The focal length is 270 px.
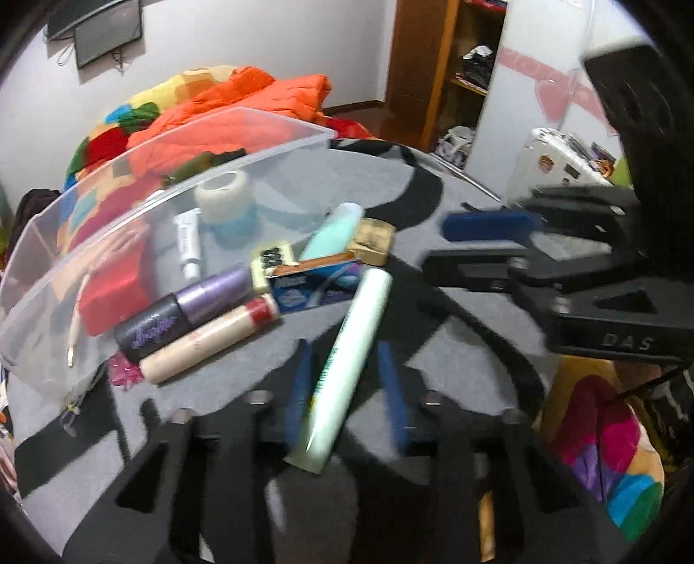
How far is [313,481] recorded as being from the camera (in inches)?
3.40

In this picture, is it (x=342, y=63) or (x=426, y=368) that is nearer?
(x=426, y=368)

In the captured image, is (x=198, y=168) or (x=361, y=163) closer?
(x=198, y=168)

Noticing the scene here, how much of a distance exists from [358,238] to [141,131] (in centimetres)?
73.2

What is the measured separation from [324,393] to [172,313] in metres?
0.087

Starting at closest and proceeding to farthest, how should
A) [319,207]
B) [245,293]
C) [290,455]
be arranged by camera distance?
[290,455] → [245,293] → [319,207]

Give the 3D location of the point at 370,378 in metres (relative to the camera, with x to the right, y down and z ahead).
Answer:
(0.011, 0.046, 0.119)

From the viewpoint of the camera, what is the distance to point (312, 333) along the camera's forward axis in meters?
0.135

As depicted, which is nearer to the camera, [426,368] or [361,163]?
[426,368]

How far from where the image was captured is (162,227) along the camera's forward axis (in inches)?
4.09

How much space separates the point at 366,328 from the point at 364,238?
0.226 ft

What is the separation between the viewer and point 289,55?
1315 millimetres

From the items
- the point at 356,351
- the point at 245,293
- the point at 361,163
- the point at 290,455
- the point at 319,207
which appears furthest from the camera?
the point at 361,163

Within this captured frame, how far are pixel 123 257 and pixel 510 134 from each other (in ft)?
4.576

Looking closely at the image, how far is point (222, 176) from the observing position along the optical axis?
0.366ft

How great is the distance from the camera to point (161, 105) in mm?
529

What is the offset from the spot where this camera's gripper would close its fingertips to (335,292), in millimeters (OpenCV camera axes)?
(-6, -28, 16)

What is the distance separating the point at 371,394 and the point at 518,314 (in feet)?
0.355

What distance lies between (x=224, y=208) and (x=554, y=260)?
0.152 metres

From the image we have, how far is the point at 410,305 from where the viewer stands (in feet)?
0.486

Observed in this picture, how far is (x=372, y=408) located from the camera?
10.9 centimetres

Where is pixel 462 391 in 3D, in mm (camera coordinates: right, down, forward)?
(56, 54, 113)

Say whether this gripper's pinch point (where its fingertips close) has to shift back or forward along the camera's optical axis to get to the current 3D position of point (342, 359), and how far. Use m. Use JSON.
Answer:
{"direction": "back", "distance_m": 0.019}

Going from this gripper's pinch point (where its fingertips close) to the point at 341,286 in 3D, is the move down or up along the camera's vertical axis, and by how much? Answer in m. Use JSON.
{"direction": "up", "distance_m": 0.031}

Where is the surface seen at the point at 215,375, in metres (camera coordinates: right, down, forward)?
(-0.066, 0.048, 0.117)

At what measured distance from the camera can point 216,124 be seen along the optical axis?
0.209 meters

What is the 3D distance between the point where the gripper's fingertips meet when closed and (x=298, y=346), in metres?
0.029
